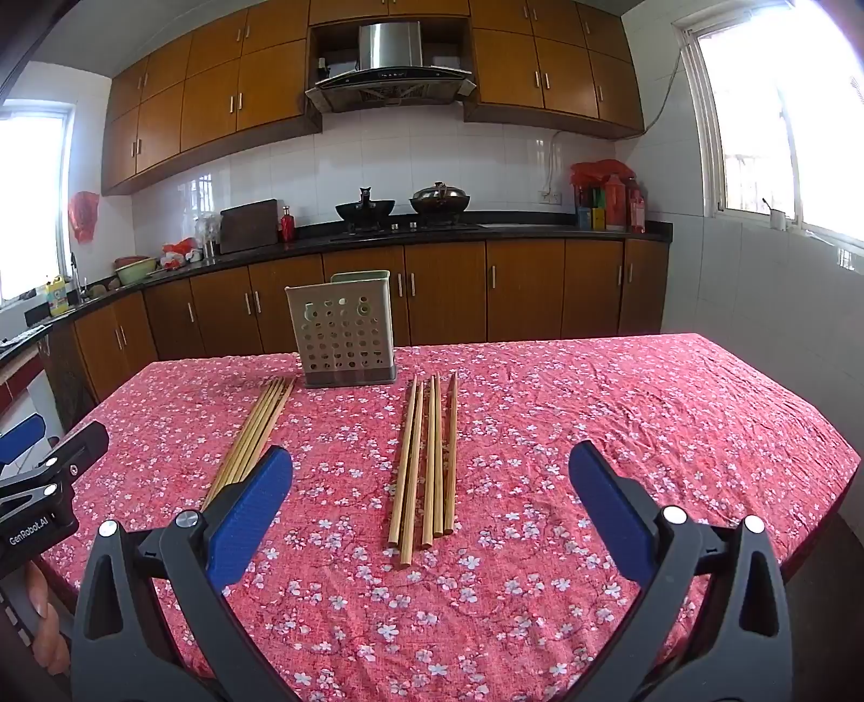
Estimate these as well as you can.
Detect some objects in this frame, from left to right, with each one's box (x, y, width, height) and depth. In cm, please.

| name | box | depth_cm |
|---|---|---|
| red plastic bag | [163, 238, 34, 18] | 169.4 |
| red bottle | [280, 206, 15, 37] | 175.7 |
| black wok | [335, 188, 60, 41] | 151.6 |
| gas stove | [347, 217, 137, 20] | 164.2 |
| wooden chopstick | [388, 376, 29, 169] | 22.6 |
| wooden chopstick | [400, 381, 24, 184] | 20.8 |
| black wok | [410, 181, 60, 39] | 153.8 |
| wooden chopstick | [421, 376, 14, 172] | 21.6 |
| red plastic bag | [570, 159, 65, 29] | 170.9 |
| red bottle | [604, 174, 23, 58] | 156.1 |
| red bottle | [629, 188, 16, 46] | 150.0 |

